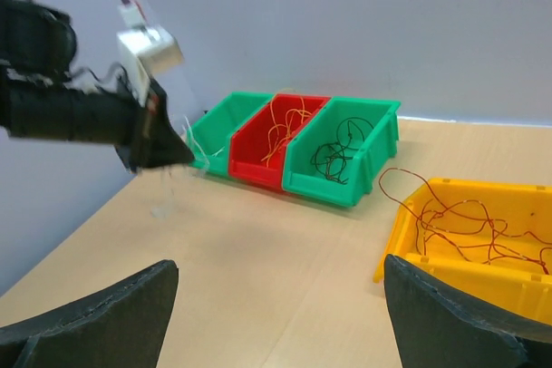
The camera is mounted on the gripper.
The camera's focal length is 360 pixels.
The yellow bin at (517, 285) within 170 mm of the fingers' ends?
no
